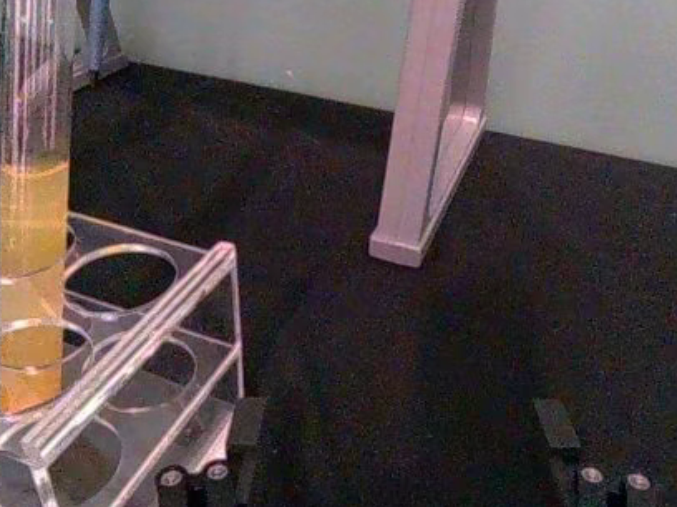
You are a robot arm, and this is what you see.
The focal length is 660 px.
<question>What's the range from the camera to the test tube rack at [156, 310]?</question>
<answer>0.164 m</answer>
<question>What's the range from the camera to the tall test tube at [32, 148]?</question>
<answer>0.168 m</answer>
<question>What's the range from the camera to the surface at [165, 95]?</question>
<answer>0.461 m</answer>
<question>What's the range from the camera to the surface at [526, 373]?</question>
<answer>0.255 m</answer>
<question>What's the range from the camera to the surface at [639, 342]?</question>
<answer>0.272 m</answer>
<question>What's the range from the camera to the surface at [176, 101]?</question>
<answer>0.451 m</answer>
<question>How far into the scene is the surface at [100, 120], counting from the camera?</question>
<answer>0.422 m</answer>
